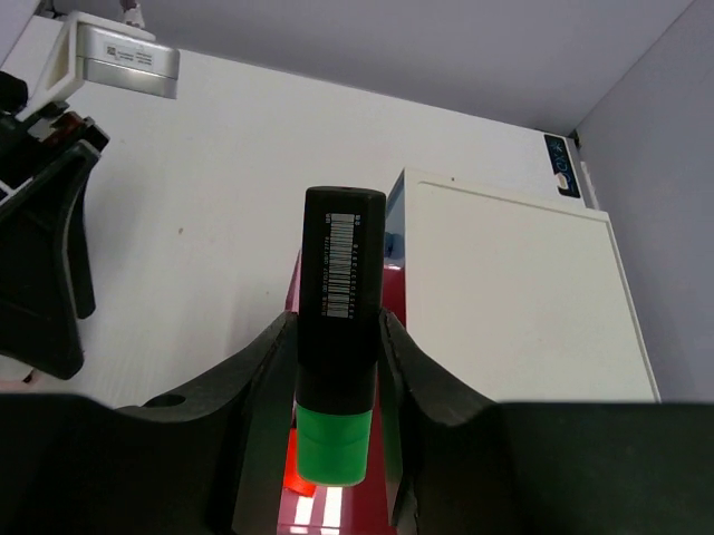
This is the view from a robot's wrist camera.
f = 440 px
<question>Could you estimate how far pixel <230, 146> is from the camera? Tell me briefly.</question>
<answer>Pixel <230, 146> lies at roughly 0.474 meters from the camera.</answer>
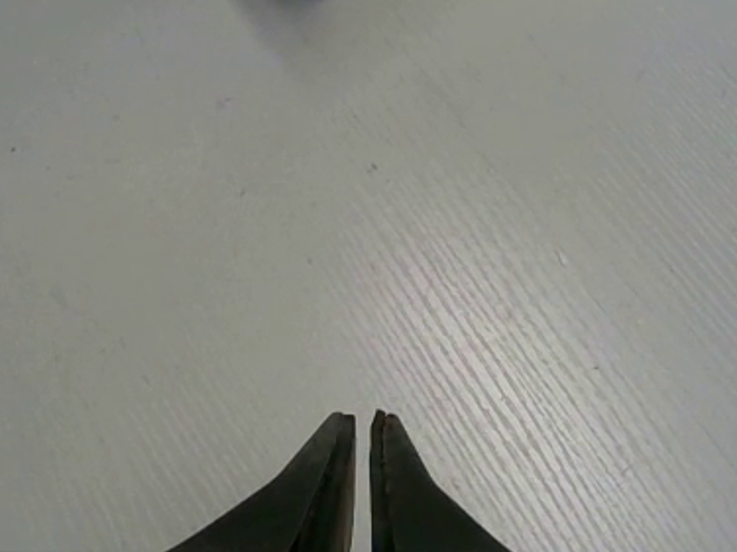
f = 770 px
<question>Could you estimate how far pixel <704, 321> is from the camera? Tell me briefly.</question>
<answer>Pixel <704, 321> lies at roughly 0.285 meters from the camera.</answer>
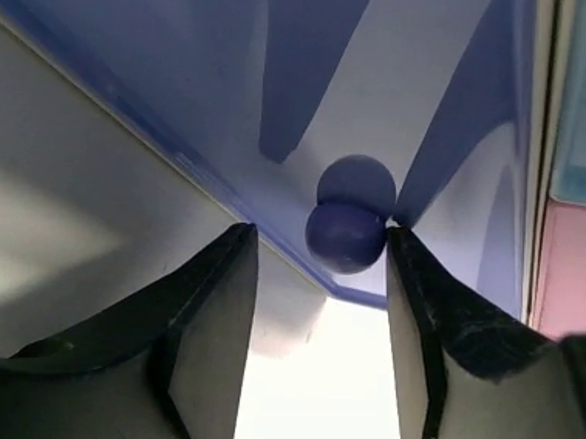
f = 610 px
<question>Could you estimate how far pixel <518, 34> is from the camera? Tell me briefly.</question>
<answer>Pixel <518, 34> lies at roughly 0.068 meters from the camera.</answer>
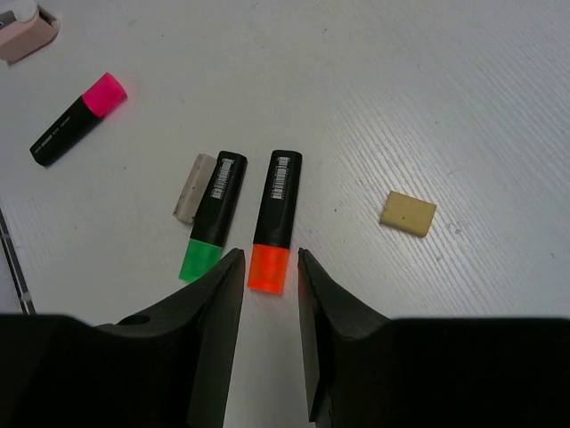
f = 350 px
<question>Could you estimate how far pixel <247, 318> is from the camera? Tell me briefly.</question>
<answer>Pixel <247, 318> lies at roughly 0.262 meters from the camera.</answer>
